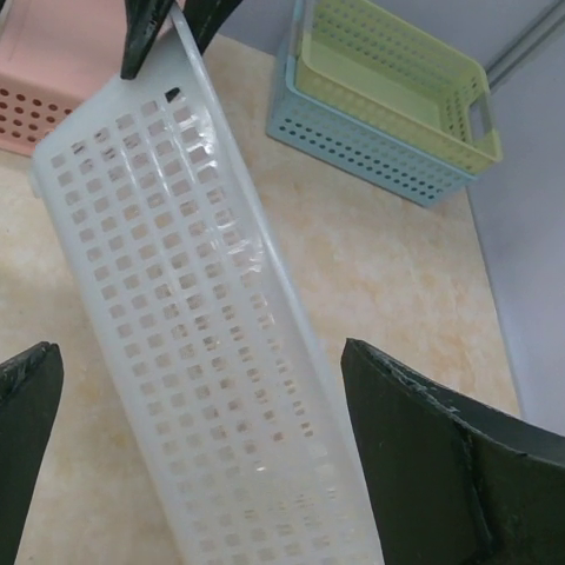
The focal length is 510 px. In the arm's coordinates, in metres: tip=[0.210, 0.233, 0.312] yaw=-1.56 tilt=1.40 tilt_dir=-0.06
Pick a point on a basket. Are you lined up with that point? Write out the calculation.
Basket: pixel (230, 391)
Where the gripper would land if lowered vertically: (44, 487)
Gap right in the picture ≈ 0.047 m
Gap up in the picture ≈ 0.017 m
Picture right, in the arm's axes = (cos(yaw), sin(yaw)) = (cos(-1.56), sin(-1.56)) = (0.011, -1.000)
Picture up, in the arm's axes = (-sin(yaw), cos(yaw)) = (1.000, 0.011)
Move = gap right × picture right + gap up × picture up = 0.047 × (0.011, -1.000) + 0.017 × (1.000, 0.011) = (0.018, -0.047) m
Goal = tip + move = (0.210, 0.233) + (0.018, -0.047) = (0.228, 0.186) m
Distance to move = √(0.018² + (-0.047)²) = 0.050 m
Lined up (within 0.02 m)? 0.050 ≥ 0.02, so no
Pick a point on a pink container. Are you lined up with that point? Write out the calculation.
Pink container: pixel (59, 50)
Where the gripper would land if lowered vertically: (44, 487)
Gap right in the picture ≈ -0.060 m (measured in the arm's xy plane; from this camera angle, the point appears right of the landing spot)
Gap up in the picture ≈ 0.374 m
Picture right, in the arm's axes = (cos(yaw), sin(yaw)) = (cos(-1.56), sin(-1.56)) = (0.011, -1.000)
Picture up, in the arm's axes = (-sin(yaw), cos(yaw)) = (1.000, 0.011)
Move = gap right × picture right + gap up × picture up = -0.060 × (0.011, -1.000) + 0.374 × (1.000, 0.011) = (0.373, 0.064) m
Goal = tip + move = (0.210, 0.233) + (0.373, 0.064) = (0.583, 0.297) m
Distance to move = √(0.373² + 0.064²) = 0.378 m
Lined up (within 0.02 m)? 0.378 ≥ 0.02, so no
